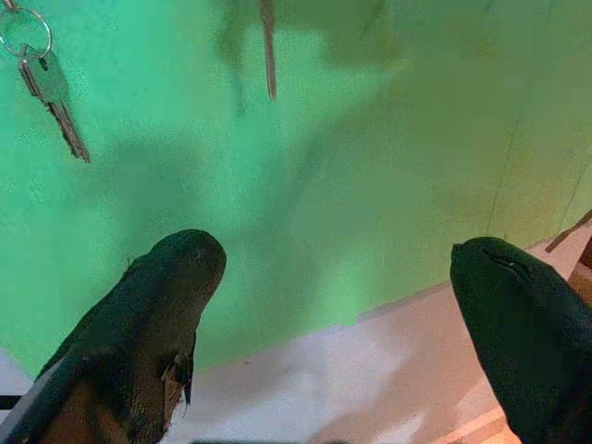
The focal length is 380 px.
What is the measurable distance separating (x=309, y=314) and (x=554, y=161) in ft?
0.910

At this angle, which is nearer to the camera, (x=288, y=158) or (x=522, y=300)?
(x=522, y=300)

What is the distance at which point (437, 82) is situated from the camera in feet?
0.835

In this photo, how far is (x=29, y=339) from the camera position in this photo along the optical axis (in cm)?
24.6

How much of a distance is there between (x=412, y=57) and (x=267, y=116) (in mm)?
100

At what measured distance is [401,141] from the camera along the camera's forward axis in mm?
271

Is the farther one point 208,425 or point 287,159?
point 208,425

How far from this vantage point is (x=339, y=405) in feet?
1.593

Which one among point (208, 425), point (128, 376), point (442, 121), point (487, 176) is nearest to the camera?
point (128, 376)

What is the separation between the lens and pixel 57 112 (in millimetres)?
178

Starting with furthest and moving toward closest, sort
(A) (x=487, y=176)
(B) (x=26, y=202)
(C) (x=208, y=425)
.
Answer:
(C) (x=208, y=425)
(A) (x=487, y=176)
(B) (x=26, y=202)

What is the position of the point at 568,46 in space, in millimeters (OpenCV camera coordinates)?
(204, -133, 285)

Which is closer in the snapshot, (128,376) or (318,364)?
(128,376)

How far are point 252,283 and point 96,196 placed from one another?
129 mm

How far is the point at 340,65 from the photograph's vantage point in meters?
0.222

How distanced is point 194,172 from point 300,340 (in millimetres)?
212

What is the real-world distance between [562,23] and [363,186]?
7.28 inches

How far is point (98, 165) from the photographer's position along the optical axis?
0.660ft

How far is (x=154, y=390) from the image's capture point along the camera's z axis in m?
0.067

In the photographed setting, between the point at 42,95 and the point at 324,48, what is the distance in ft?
0.469

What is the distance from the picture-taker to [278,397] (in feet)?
1.357

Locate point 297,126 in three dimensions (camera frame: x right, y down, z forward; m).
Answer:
(-0.002, -0.059, 0.234)

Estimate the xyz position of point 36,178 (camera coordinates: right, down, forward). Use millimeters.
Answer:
(-136, -22, 193)
